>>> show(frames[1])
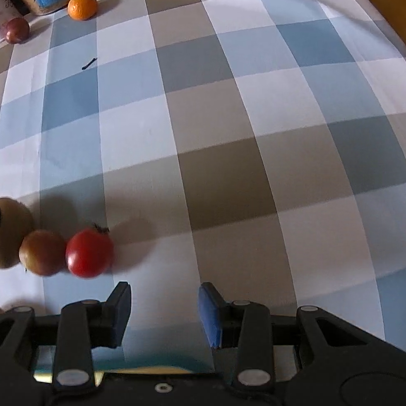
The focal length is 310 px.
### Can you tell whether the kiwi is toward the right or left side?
left

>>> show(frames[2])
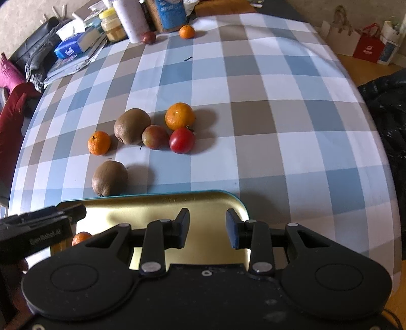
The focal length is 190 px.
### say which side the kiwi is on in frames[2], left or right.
left

